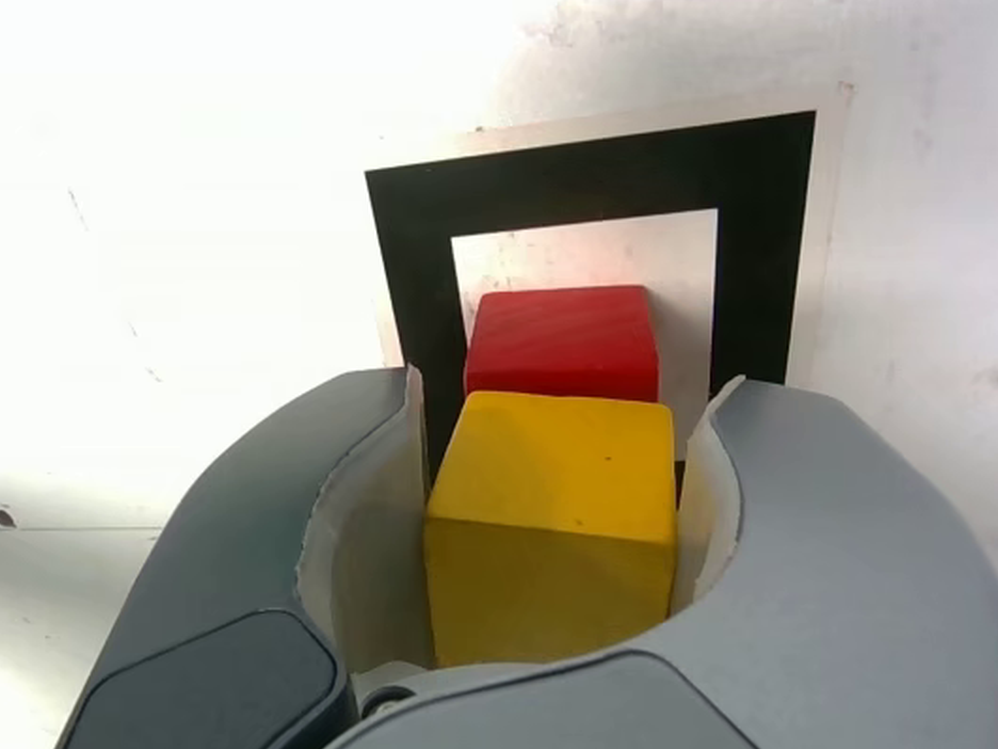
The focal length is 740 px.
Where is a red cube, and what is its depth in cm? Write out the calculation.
Pixel: (560, 343)
Edges: (471, 336), (655, 344)
Size in the image = sqrt((655 - 471)**2 + (344 - 336)**2) = 184 px
True size ~ 4.0 cm
Distance from the camera = focal length * true size / size in the image = 740 * 4.0 / 184 = 16.1 cm
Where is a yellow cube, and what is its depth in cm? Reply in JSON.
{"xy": [552, 524], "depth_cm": 11.2}
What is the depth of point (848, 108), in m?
0.15
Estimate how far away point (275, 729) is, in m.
0.07
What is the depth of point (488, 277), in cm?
18.4
